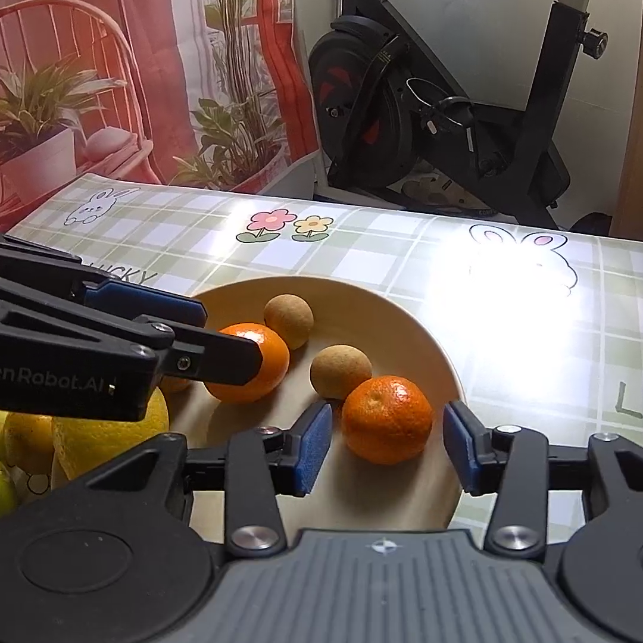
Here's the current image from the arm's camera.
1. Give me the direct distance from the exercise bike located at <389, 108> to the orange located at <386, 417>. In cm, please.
Close to 97.6 centimeters.
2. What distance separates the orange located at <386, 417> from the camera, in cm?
Depth: 16.2 centimeters.
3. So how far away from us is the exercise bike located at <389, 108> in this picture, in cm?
Close to 99.7 centimeters.
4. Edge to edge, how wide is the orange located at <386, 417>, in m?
Maybe 0.035 meters.
